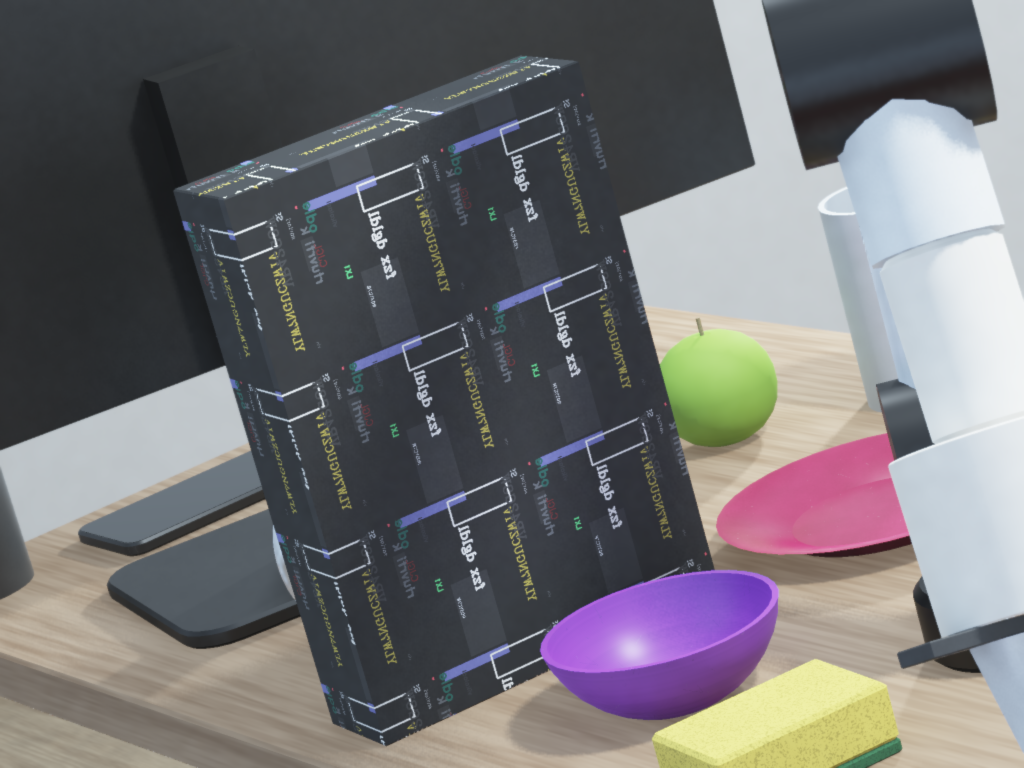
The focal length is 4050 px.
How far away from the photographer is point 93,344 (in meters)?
2.122

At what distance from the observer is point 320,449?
6.091ft

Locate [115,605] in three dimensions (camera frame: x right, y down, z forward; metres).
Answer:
(-0.216, 0.121, 2.209)

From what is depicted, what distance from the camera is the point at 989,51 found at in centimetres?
452.2

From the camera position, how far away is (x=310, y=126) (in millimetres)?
2152

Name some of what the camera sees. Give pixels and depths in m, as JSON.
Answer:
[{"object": "phone", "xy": [177, 509], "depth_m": 2.322}]

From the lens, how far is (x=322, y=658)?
75.56 inches

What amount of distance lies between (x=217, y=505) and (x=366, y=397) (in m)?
0.460

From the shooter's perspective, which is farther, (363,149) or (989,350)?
(363,149)

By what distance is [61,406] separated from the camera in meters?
2.120

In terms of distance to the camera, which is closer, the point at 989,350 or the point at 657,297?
the point at 989,350

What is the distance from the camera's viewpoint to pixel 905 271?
139.6 centimetres

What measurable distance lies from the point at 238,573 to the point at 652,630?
0.352 m

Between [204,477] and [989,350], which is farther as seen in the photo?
[204,477]

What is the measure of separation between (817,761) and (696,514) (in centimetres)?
27.7

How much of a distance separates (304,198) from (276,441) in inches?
4.57

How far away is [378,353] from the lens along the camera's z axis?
1865 millimetres

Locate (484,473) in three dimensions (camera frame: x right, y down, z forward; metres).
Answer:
(-0.013, 0.042, 1.900)
